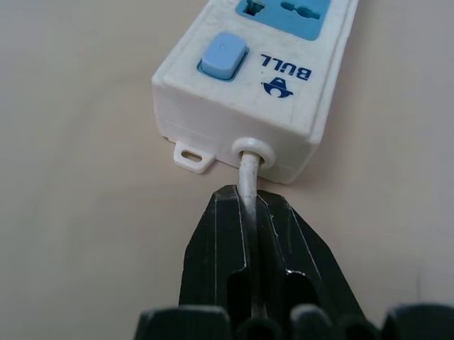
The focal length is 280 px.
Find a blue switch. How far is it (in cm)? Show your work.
Pixel: (223, 53)
Edge pixels: (207, 47), (239, 65)
Size in the image = √((239 - 207)² + (65 - 47)²) = 37 px
Actual size ≈ 1.3 cm
Depth = focal length × actual size / size in the image = 280 × 1.3 / 37 = 9.8 cm
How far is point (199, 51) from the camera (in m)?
0.100
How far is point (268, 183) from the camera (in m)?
0.117
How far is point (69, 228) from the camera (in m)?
0.107
